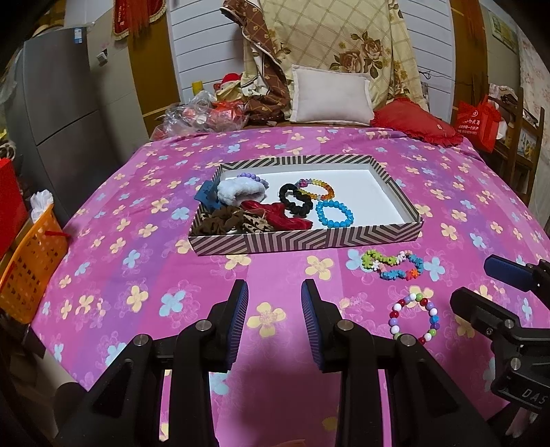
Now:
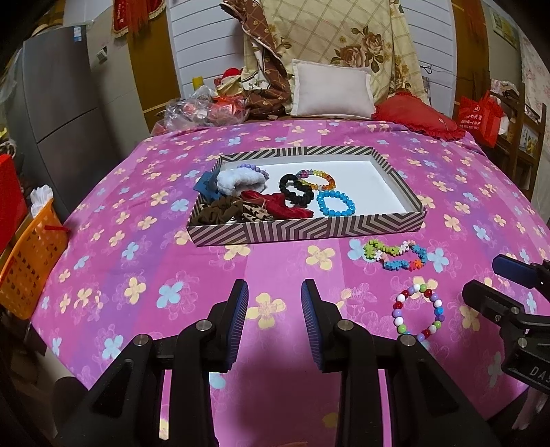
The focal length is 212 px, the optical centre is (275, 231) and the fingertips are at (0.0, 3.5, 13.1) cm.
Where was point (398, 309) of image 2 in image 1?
[394, 317]
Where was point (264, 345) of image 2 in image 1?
[265, 352]
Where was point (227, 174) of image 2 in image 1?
[227, 184]
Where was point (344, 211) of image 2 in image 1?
[342, 221]
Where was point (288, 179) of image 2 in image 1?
[288, 189]
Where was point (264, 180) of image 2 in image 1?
[264, 189]
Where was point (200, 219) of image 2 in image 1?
[202, 229]
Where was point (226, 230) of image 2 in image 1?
[227, 240]
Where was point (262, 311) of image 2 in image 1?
[263, 320]
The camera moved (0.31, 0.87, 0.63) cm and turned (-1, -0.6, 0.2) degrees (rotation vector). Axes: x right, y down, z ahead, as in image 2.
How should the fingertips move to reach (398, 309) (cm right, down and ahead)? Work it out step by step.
In image 1: (394, 317)
Lens distortion: too large to triangulate
Depth by eye ≈ 18.1 cm
Right of the camera ≈ 12.6 cm
Down from the camera ≈ 8.0 cm
From the fingertips = (right, down, depth) - fingertips = (12.6, 8.0, 18.1) - (0.0, 3.5, 13.1) = (12.6, 4.5, 5.0) cm
Between the fingers? no
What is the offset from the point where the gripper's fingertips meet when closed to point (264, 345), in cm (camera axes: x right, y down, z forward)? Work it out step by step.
In image 1: (265, 352)
Lens distortion: too large to triangulate
Depth by eye ≈ 18.1 cm
Right of the camera ≈ -1.1 cm
Down from the camera ≈ 10.9 cm
From the fingertips = (right, down, depth) - fingertips = (-1.1, 10.9, 18.1) - (0.0, 3.5, 13.1) = (-1.1, 7.4, 5.0) cm
Between the fingers? no
